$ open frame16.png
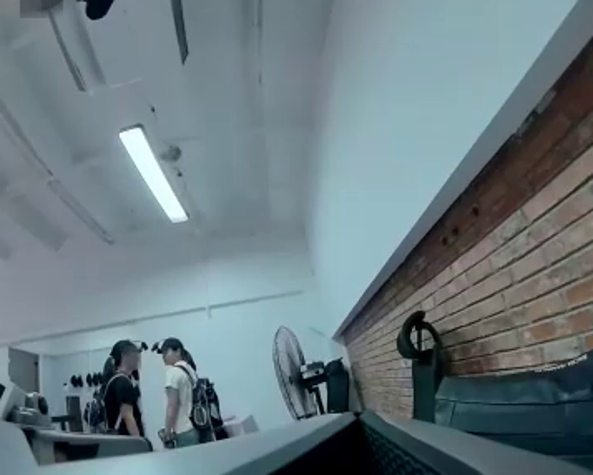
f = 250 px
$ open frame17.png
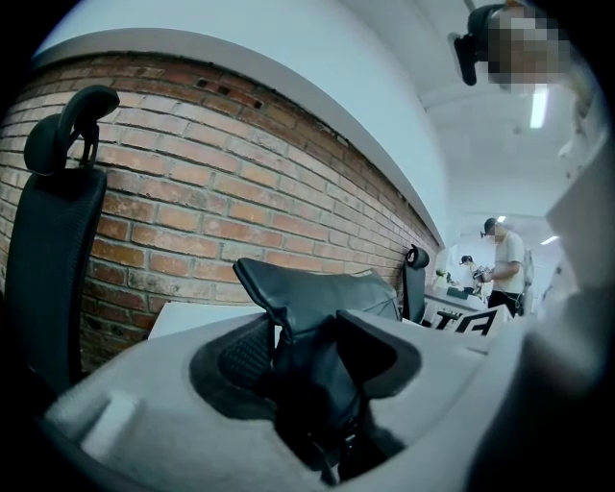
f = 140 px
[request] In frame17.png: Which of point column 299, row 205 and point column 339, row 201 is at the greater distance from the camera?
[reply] point column 339, row 201
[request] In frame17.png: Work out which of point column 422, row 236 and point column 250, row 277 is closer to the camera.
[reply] point column 250, row 277
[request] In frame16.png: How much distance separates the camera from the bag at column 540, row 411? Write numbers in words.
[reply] sixteen centimetres
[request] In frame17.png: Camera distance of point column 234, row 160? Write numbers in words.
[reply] thirty-four centimetres
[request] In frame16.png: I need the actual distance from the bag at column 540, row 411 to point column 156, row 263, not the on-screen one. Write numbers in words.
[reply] three hundred ninety-five centimetres
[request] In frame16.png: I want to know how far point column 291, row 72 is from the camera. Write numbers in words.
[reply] one hundred ninety-one centimetres
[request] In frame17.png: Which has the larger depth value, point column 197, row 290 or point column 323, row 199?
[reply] point column 323, row 199
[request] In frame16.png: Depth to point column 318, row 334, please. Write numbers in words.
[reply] two hundred eighty-eight centimetres
